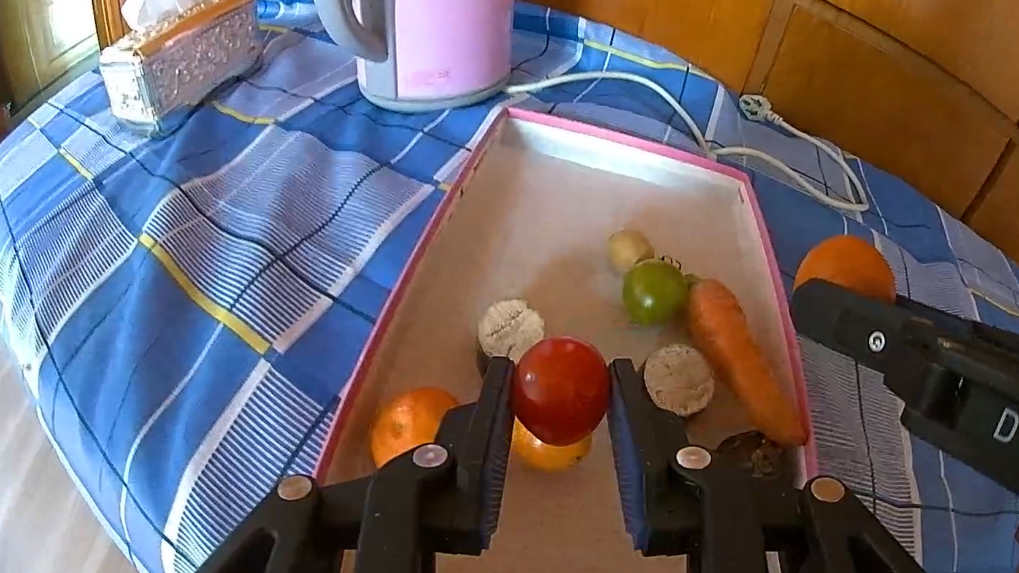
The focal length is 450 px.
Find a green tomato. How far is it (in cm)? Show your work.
Location: (653, 285)
Endpoints: (655, 258), (655, 324)
Size in the image = 324 - 258 = 66 px
True size ~ 3.3 cm
Distance = focal length * true size / size in the image = 450 * 3.3 / 66 = 22.5 cm
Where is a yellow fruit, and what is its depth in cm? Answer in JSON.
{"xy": [544, 457], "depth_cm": 15.0}
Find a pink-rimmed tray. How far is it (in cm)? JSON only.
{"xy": [527, 216], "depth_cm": 27.1}
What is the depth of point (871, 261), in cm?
12.5
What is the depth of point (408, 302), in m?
0.191
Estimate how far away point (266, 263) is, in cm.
20.8
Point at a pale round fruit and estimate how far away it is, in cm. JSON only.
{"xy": [628, 246], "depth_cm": 24.1}
